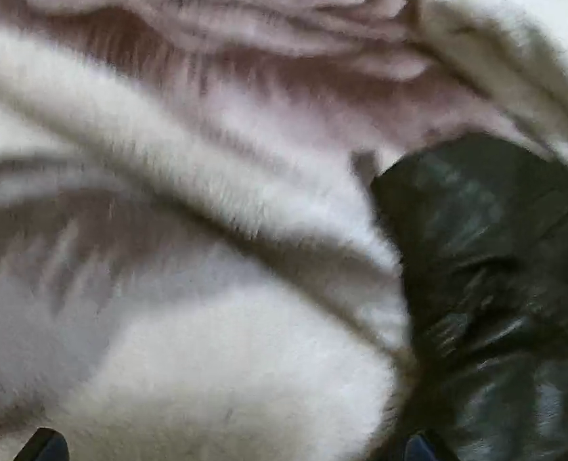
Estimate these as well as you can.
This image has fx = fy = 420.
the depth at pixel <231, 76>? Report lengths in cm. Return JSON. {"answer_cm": 21.9}
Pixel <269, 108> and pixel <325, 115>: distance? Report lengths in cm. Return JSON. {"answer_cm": 3.1}
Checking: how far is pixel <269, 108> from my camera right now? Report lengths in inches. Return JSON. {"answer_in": 8.3}
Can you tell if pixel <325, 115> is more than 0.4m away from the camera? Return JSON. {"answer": false}
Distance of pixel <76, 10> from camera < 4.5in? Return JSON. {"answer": false}
